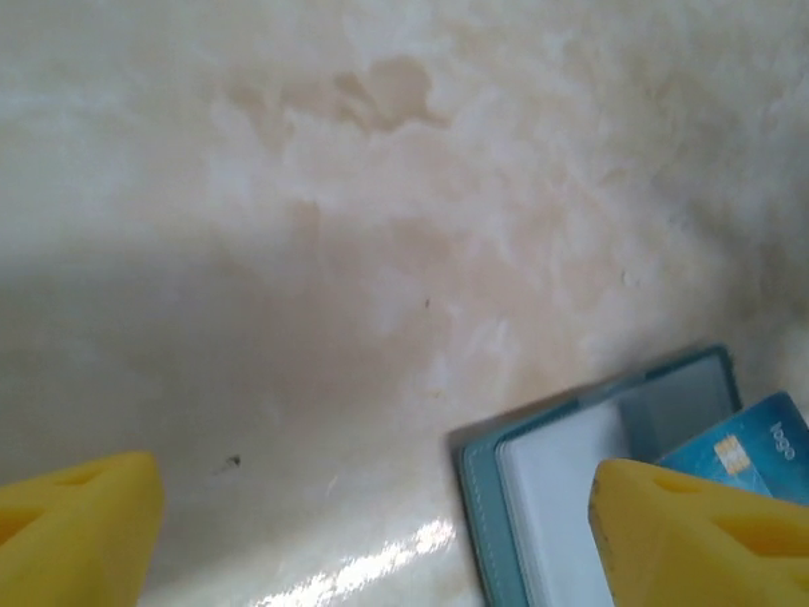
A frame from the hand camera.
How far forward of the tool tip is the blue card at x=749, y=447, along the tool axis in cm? Moving straight along its axis, the tool tip reaches the level of the blue card at x=749, y=447 after 6.3cm.
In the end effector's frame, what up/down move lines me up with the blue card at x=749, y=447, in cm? The up/down offset of the blue card at x=749, y=447 from the tool axis, in the gripper frame, is 4.9cm down.
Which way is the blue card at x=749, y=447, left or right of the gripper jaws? Measured against the claw, the blue card at x=749, y=447 lies right.
